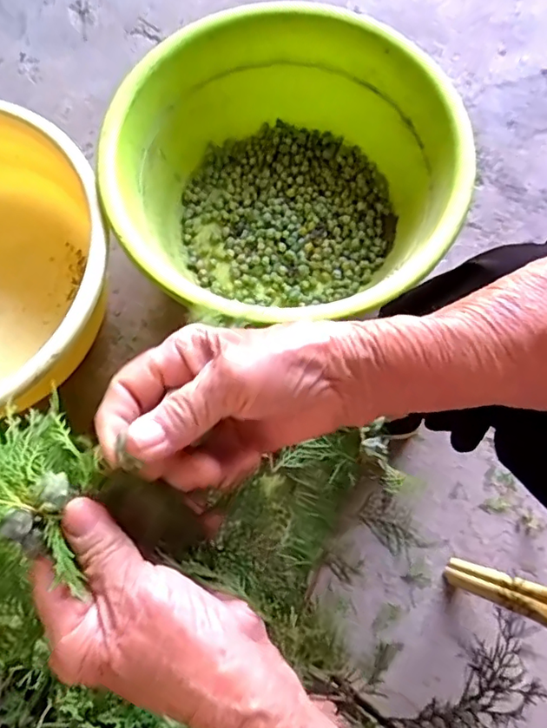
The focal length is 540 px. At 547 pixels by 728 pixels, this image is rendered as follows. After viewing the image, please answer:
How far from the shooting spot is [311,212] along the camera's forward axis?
81.5cm

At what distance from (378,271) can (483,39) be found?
50.8cm

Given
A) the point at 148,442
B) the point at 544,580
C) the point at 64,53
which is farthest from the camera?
the point at 64,53

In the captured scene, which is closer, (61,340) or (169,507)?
(169,507)

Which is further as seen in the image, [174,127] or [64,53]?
[64,53]

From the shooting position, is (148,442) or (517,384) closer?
(148,442)

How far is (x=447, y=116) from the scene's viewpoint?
0.69 m

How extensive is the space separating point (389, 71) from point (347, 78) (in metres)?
0.07

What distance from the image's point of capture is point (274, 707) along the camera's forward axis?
0.743ft

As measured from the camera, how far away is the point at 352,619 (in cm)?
69.6

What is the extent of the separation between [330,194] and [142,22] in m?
0.50

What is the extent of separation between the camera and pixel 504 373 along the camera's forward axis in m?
0.27

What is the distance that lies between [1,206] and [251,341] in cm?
69.4

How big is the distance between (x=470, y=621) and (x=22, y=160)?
0.86m

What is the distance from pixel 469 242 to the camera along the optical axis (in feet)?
2.80

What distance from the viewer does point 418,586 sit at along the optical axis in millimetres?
711

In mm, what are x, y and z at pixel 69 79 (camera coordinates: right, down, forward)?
(-353, -494, 913)

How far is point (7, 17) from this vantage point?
3.129ft

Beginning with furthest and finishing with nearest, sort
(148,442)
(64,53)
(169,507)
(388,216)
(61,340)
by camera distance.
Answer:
(64,53) → (388,216) → (61,340) → (169,507) → (148,442)

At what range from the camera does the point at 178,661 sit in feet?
0.73

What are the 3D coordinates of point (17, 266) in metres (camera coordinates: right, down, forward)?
(-0.386, -0.147, 0.805)

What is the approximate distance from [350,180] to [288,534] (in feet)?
2.07

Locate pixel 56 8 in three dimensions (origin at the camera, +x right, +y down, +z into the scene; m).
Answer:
(-0.399, -0.653, 0.961)
